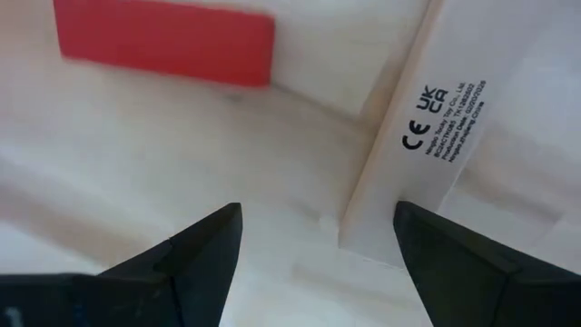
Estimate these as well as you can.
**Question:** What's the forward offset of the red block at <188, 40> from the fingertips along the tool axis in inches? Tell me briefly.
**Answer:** Still 0.2 in.

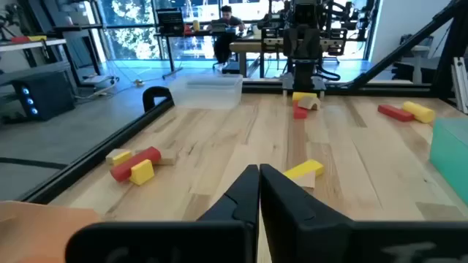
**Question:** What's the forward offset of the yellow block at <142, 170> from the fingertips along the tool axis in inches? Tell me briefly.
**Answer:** Still 8.7 in.

